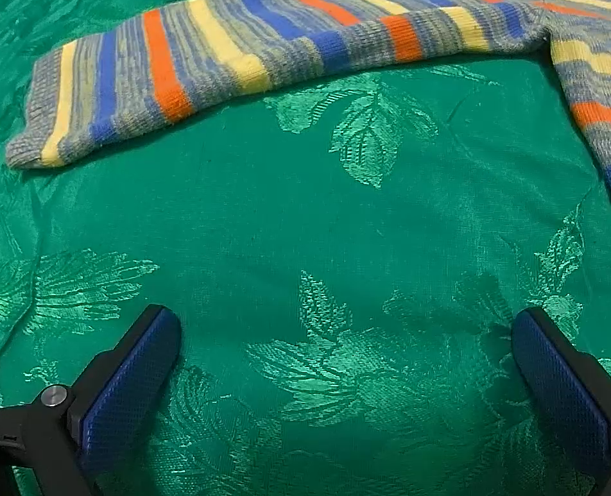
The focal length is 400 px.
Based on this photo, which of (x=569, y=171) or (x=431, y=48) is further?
(x=431, y=48)

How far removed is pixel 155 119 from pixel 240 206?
2.07 inches

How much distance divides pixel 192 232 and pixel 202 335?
3.1 cm

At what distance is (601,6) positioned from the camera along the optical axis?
14.5 cm

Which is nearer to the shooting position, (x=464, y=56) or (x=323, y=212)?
(x=323, y=212)

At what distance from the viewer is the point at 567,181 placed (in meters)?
0.101

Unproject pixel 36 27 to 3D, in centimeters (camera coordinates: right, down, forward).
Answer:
(-22.7, -16.7, 23.1)

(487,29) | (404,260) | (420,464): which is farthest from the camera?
(487,29)

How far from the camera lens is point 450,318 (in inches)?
3.52

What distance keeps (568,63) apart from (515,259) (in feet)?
0.293

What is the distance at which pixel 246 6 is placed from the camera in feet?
0.569

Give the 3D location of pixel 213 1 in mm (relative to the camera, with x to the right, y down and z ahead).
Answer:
(-53, -130, 179)

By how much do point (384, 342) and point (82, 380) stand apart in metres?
0.069

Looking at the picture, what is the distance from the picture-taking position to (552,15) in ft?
0.431

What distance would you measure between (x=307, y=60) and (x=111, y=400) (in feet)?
0.399

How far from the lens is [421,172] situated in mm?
111

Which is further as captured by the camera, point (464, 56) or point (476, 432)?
point (464, 56)

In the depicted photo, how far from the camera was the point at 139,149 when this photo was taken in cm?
13.2

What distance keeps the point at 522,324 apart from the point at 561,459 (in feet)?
0.120

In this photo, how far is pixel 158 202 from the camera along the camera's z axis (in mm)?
119

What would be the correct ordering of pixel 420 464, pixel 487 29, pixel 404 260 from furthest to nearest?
pixel 487 29, pixel 404 260, pixel 420 464

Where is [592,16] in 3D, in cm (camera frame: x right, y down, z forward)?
(14.8, -11.7, 13.9)

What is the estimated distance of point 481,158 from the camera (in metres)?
0.110
